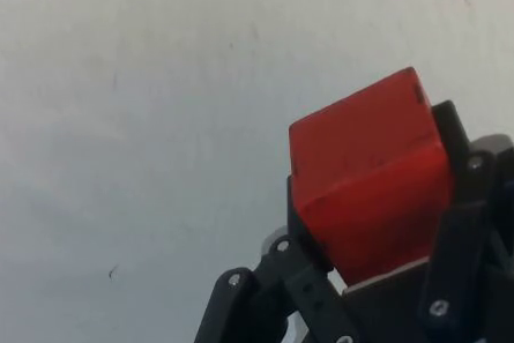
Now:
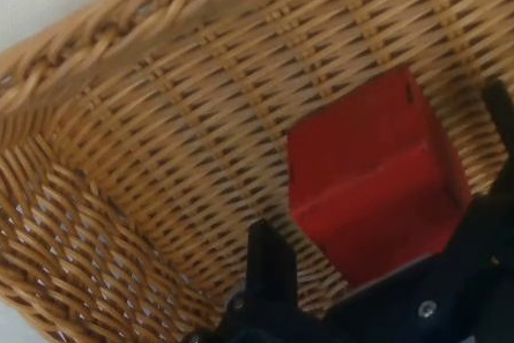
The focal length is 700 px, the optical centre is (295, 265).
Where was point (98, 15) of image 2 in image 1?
out of view
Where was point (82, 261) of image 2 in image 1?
out of view
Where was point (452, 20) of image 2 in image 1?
out of view
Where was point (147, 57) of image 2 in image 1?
out of view
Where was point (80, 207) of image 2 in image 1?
out of view
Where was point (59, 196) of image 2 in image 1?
out of view
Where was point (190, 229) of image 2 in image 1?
out of view
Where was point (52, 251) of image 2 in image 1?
out of view
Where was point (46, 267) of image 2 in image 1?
out of view
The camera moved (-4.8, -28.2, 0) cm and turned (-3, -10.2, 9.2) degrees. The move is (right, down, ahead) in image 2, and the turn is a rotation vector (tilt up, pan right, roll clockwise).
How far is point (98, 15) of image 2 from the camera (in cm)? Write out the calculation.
Same point in image 1: out of view, so can't triangulate
Estimated depth ≈ 19.1 cm
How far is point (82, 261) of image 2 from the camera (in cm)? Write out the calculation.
Same point in image 1: out of view, so can't triangulate
Estimated depth ≈ 28.0 cm
